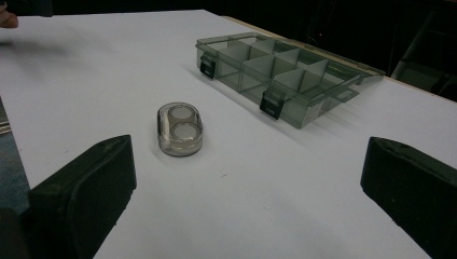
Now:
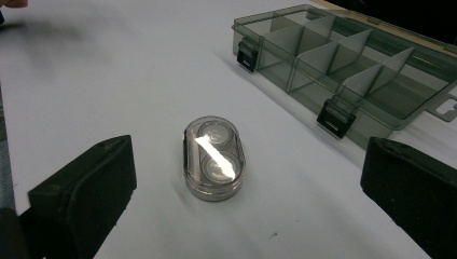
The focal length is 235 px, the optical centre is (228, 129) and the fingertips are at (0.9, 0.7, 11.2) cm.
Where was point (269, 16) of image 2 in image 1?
[226, 39]
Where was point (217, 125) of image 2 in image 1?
[183, 108]
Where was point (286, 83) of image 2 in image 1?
[237, 85]
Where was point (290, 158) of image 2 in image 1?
[239, 132]
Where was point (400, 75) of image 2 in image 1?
[323, 79]
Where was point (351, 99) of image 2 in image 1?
[280, 89]
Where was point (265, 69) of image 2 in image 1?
[223, 77]
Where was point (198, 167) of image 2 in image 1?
[169, 131]
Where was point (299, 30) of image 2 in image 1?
[247, 48]
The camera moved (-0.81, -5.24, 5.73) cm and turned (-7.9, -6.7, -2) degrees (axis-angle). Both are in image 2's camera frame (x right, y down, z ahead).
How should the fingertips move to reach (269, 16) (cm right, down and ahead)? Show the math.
In image 1: (226, 39)
Lens distortion: small
Without the rotation = (226, 39) rotated by (7.9, 6.7, 2) degrees = (258, -1)
Disparity in y = -1 - 16 = -17 px
Pixels from centre = -1 - 129 = -130 px
Depth = (focal length * move down - pixels from centre * move ahead) / disparity = (235 * (-5.24) - (-130) * 5.73) / (-17) = (-1231.4 - (-744.9)) / (-17) = -486.5 / (-17) = 28.6 cm
Right of the camera = (x - centre x) * depth / focal length = (269 - 228) * 28.6 / 235 = 5.0 cm
Down from the camera = (y - centre y) * depth / focal length = (16 - 129) * 28.6 / 235 = -13.8 cm
Offset = (right, down, depth) - fingertips = (5.0, -13.8, 28.6) - (0.9, 0.7, 11.2) = (4.1, -14.5, 17.4) cm
Would closing now pinch that exact spot? no
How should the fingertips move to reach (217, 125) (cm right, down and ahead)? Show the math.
In image 1: (183, 108)
Lens distortion: small
Without the rotation = (183, 108) rotated by (7.9, 6.7, 2) degrees = (212, 74)
Disparity in y = 74 - 125 = -51 px
Pixels from centre = 74 - 129 = -55 px
Depth = (focal length * move down - pixels from centre * move ahead) / disparity = (235 * (-5.24) - (-55) * 5.73) / (-51) = (-1231.4 - (-315.15)) / (-51) = -916.25 / (-51) = 18.0 cm
Right of the camera = (x - centre x) * depth / focal length = (217 - 228) * 18.0 / 235 = -0.8 cm
Down from the camera = (y - centre y) * depth / focal length = (125 - 129) * 18.0 / 235 = -0.3 cm
Offset = (right, down, depth) - fingertips = (-0.8, -0.3, 18.0) - (0.9, 0.7, 11.2) = (-1.7, -1.0, 6.8) cm
Would closing now pinch that exact spot? no
